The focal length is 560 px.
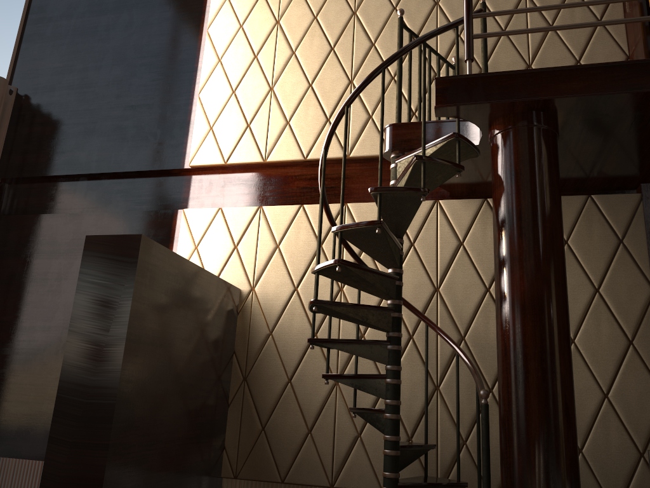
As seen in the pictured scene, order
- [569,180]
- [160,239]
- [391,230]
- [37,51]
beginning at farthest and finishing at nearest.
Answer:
[37,51] → [160,239] → [569,180] → [391,230]

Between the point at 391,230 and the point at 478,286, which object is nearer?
the point at 391,230

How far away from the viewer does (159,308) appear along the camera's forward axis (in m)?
2.78

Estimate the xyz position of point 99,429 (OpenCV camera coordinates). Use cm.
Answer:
(-96, 80, 241)

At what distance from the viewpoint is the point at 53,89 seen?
15.6 ft

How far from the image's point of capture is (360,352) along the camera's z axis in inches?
113

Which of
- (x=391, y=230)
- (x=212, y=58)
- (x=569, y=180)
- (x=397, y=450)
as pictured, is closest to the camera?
(x=397, y=450)

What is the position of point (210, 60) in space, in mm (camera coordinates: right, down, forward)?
(-894, -1430, 4395)

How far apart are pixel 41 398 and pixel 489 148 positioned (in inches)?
134

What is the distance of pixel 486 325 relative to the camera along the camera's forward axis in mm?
3324

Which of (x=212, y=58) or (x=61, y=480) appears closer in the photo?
(x=61, y=480)

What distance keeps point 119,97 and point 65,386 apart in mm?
2780

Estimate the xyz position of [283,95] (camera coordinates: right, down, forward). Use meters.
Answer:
(-0.31, -1.09, 4.14)

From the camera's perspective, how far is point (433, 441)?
3216 mm

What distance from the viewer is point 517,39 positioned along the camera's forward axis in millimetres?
3820

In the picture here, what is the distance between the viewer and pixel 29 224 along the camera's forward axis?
440 centimetres

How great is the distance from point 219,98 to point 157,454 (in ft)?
8.60

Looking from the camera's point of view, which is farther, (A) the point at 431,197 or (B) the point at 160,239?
(B) the point at 160,239

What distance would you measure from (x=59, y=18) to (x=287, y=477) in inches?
170

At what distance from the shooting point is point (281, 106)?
13.5ft

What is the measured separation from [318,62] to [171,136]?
1252 millimetres

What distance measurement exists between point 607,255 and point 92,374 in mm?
2830

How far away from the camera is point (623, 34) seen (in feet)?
12.0
